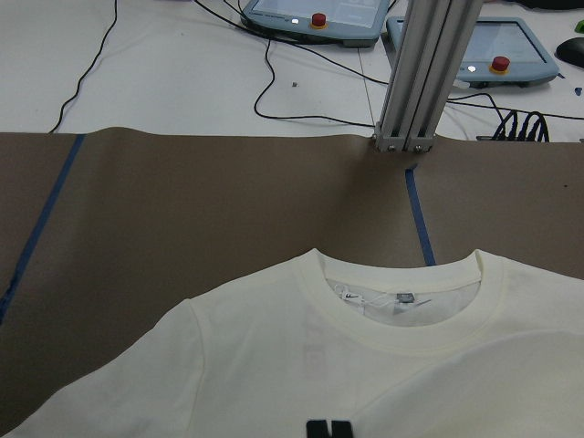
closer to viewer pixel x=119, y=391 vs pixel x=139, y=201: pixel x=119, y=391
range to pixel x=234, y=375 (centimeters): 34.4
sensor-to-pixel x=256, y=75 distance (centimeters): 80.6
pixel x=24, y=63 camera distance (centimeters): 80.2
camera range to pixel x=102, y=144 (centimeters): 51.4
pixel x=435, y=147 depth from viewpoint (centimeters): 53.0
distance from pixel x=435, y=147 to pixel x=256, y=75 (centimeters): 41.5
